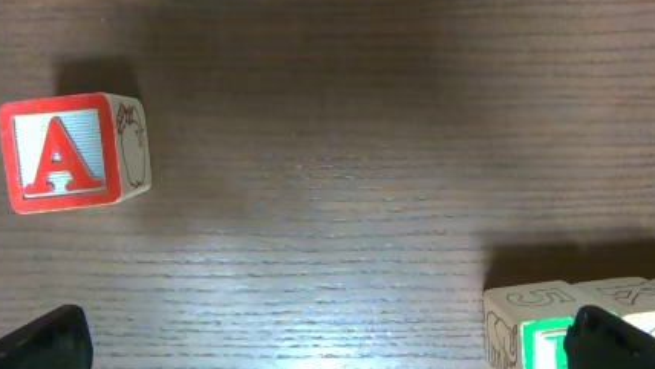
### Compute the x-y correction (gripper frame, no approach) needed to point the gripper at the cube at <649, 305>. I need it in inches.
Right: 4.0 inches, down: 1.4 inches

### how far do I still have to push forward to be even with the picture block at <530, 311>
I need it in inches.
1.7 inches

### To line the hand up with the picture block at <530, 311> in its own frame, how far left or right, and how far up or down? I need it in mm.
Right: 63 millimeters, down: 35 millimeters

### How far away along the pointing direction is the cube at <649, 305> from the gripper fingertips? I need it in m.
0.046 meters

